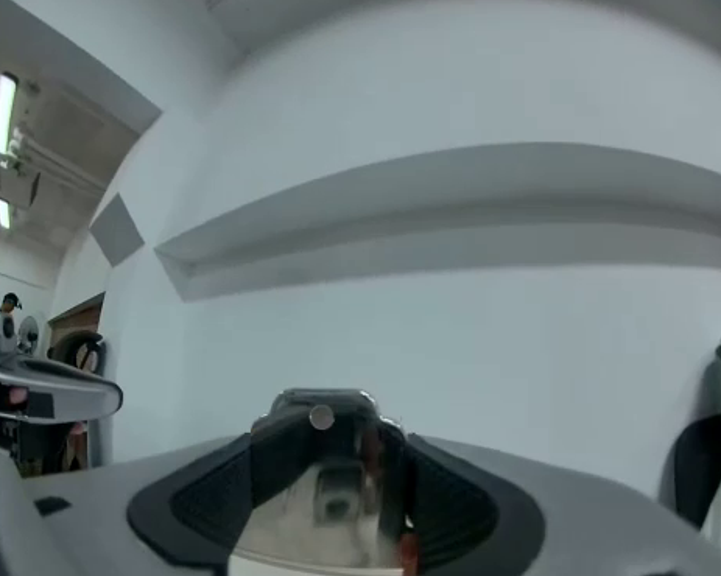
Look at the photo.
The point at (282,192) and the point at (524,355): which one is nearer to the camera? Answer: The point at (524,355).
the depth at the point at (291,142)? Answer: About 522 mm.
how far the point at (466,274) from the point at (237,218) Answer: About 536 mm.
